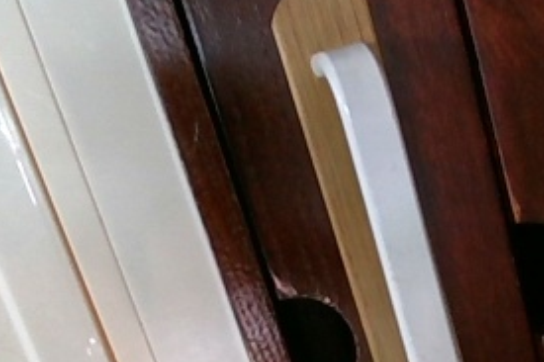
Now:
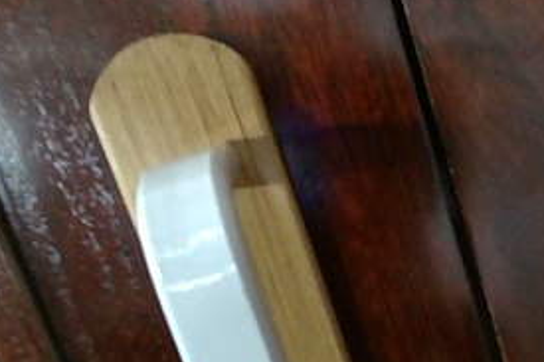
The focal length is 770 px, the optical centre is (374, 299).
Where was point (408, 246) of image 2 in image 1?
[453, 113]
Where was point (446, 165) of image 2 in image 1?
[476, 64]
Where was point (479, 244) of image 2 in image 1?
[493, 113]
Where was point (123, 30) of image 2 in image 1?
out of view
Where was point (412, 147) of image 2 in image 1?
[457, 53]
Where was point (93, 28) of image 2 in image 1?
out of view
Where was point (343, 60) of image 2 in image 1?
out of view
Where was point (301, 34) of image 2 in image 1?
out of view
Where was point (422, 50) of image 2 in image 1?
out of view
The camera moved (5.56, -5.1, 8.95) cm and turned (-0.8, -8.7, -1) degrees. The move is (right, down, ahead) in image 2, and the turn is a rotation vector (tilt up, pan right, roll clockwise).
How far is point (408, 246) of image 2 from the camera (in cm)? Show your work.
Same point in image 1: (453, 113)
Lens distortion: small
With the camera's turn undone = (453, 113) rotated by (0.8, 8.7, 1) degrees = (578, 99)
Disparity in x = 578 - 408 = 170 px
Pixels from centre = 578 - 374 = 204 px
Depth = (focal length * move right - pixels from centre * move ahead) / disparity = (770 * 5.56 - 204 * 8.95) / 170 = (4281.2 - 1825.8) / 170 = 2455.4 / 170 = 14.4 cm
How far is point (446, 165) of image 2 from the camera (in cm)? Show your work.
Same point in image 1: (476, 64)
Lens distortion: small
With the camera's turn undone = (476, 64) rotated by (0.8, 8.7, 1) degrees = (604, 47)
Disparity in x = 604 - 446 = 158 px
Pixels from centre = 604 - 374 = 230 px
Depth = (focal length * move right - pixels from centre * move ahead) / disparity = (770 * 5.56 - 230 * 8.95) / 158 = (4281.2 - 2058.5) / 158 = 2222.7 / 158 = 14.1 cm
